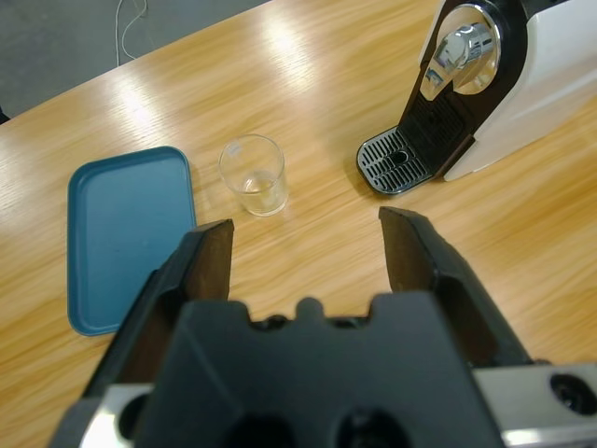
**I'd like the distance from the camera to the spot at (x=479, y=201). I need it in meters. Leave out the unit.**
0.363

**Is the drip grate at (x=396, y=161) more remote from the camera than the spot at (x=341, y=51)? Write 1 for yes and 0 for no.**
0

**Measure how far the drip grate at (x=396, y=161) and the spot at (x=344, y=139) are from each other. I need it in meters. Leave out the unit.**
0.084

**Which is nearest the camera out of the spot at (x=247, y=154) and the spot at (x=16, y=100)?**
spot at (x=247, y=154)

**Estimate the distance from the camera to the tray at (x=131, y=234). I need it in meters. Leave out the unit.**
0.376

